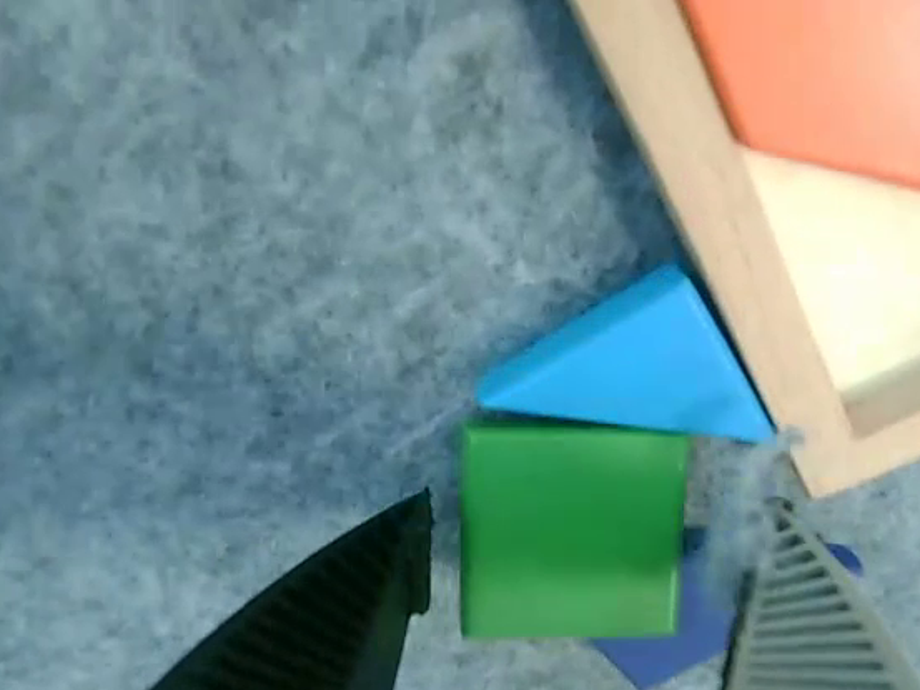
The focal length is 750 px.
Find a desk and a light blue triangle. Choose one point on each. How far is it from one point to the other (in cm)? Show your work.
Desk: pixel (177, 248), depth ≈ 10.6 cm
Light blue triangle: pixel (633, 366), depth ≈ 11.1 cm
Difference across the image ≈ 6.7 cm
Depth difference = 11.1 - 10.6 = 0.5 cm
Total distance = sqrt(difference across the image^2 + depth difference^2) = sqrt(6.7^2 + 0.5^2) = 6.7 cm
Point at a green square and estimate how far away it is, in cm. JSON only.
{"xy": [573, 527], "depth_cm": 12.0}
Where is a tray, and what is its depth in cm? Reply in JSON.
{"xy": [694, 183], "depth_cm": 9.5}
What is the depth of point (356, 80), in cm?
9.4
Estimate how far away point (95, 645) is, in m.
0.152
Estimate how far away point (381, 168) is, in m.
0.100
